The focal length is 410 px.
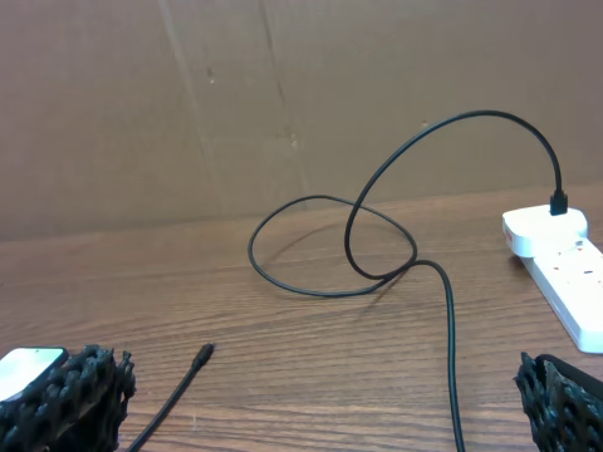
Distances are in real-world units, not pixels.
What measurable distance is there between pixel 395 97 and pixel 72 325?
49.6cm

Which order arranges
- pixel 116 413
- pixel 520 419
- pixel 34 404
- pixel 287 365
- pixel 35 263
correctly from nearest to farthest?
pixel 34 404 < pixel 116 413 < pixel 520 419 < pixel 287 365 < pixel 35 263

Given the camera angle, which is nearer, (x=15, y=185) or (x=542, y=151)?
(x=542, y=151)

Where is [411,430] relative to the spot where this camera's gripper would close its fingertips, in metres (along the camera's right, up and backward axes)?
(0.068, -0.105, -0.178)

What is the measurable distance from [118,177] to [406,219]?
19.54 inches

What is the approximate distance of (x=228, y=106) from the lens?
615 millimetres

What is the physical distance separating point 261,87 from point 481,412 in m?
0.491

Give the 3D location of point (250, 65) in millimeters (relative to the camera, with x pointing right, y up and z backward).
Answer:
(-71, 226, -579)

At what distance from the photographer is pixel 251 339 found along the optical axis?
0.398 metres

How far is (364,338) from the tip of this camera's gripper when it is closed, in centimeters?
28.2

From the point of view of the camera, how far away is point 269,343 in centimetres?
38.7

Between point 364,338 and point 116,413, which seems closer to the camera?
point 116,413

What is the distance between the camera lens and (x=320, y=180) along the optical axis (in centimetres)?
63.4

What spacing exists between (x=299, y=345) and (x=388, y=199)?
320 millimetres

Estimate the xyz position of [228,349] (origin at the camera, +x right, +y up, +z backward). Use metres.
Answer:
(-0.069, -0.117, -0.393)

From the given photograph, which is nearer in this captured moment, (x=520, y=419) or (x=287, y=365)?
(x=520, y=419)

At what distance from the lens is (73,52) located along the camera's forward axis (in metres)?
0.639

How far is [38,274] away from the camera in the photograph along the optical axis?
655 millimetres

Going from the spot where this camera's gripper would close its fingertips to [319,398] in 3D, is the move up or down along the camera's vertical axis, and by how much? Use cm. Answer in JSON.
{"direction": "down", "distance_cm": 9.9}

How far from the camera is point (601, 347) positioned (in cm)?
28.7

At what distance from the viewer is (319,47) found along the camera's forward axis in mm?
546

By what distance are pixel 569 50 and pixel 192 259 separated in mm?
561

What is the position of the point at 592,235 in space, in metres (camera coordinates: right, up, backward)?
(0.322, -0.010, -0.426)

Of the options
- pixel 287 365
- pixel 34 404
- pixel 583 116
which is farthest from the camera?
pixel 583 116

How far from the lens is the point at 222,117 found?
62.5 centimetres

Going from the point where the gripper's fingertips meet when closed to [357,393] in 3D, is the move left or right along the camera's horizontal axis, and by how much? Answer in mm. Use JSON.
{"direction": "right", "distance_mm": 37}

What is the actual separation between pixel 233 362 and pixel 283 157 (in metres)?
0.345
